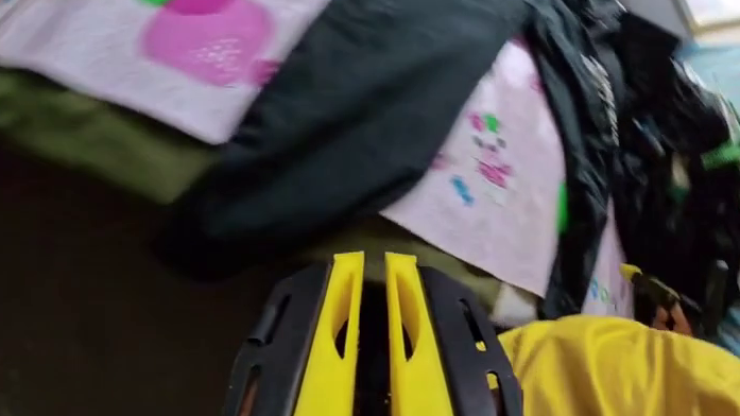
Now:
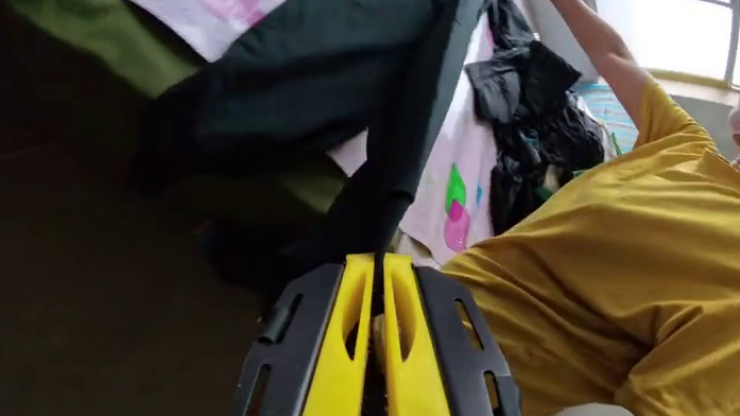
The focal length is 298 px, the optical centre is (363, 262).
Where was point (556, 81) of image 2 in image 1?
[657, 51]
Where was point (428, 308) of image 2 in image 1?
on the gripper
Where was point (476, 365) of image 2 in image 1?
on the gripper
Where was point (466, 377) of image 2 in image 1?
on the gripper
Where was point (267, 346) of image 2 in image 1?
on the gripper
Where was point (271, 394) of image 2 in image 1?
on the gripper
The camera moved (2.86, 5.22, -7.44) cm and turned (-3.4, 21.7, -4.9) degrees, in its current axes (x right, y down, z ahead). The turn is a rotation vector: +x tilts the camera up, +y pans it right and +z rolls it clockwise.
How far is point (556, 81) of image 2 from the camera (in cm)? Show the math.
In image 1: (657, 51)
Lens distortion: too large to triangulate
Depth ~ 93.0 cm
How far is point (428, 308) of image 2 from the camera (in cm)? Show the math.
In image 1: it moves with the camera, so can't triangulate
Depth ~ 9.4 cm
